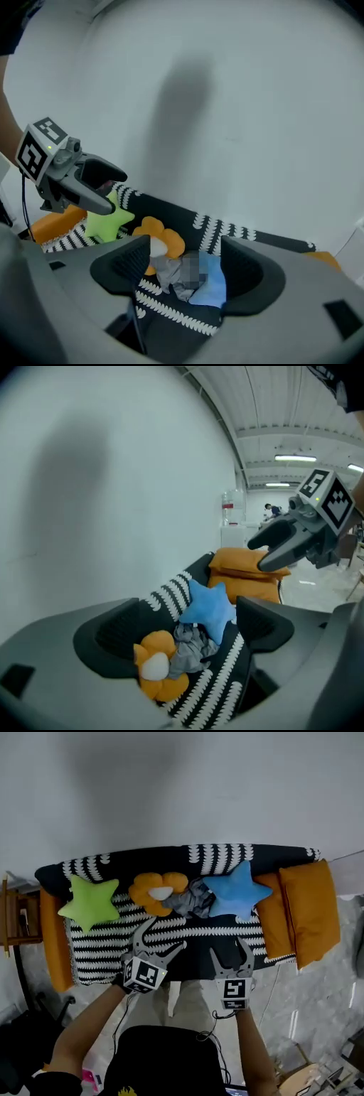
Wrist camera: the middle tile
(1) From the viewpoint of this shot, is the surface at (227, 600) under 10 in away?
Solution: nope
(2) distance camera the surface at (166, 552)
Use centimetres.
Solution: 57.2 cm
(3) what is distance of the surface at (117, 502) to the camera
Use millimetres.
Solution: 341 mm
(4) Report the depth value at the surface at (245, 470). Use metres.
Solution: 2.862 m
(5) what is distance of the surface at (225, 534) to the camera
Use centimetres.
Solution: 130.8 cm
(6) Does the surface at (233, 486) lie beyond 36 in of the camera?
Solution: yep
